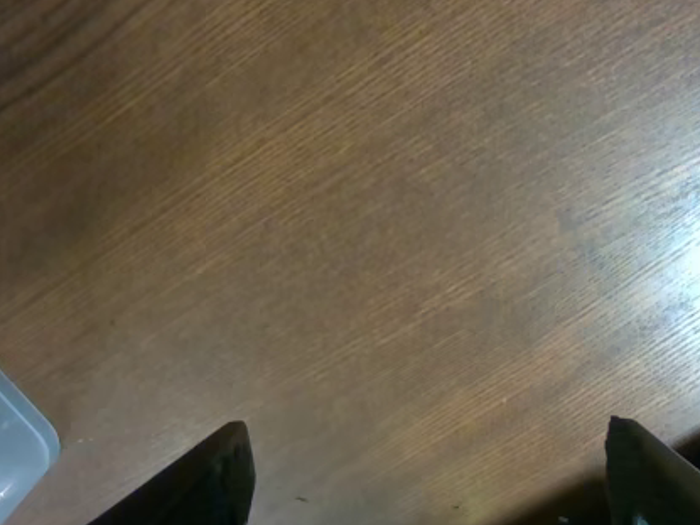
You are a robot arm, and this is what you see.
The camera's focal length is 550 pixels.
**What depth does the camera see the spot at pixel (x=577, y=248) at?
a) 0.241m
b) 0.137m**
a)

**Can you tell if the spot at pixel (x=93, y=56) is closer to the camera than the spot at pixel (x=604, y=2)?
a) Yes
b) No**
b)

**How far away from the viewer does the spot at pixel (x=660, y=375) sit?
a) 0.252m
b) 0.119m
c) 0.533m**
a)

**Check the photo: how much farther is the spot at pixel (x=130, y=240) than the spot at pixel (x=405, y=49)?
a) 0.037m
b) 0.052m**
a)

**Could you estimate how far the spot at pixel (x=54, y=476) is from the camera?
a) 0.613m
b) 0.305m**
b)

